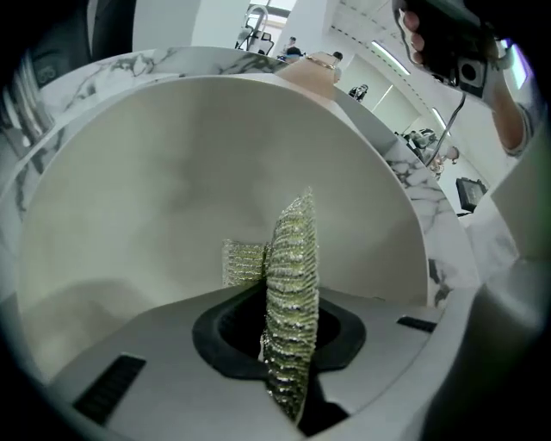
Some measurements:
Estimate depth: the surface at (x=374, y=137). [inches]
=> 5.4
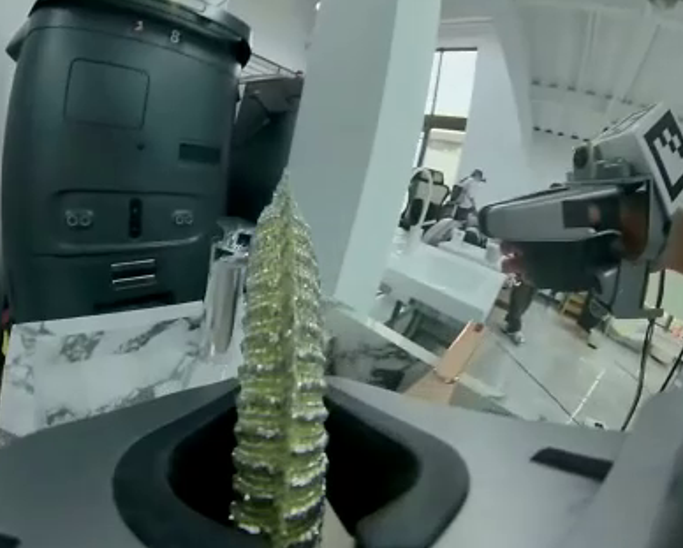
Estimate depth: the surface at (x=88, y=406). [inches]
=> 6.6
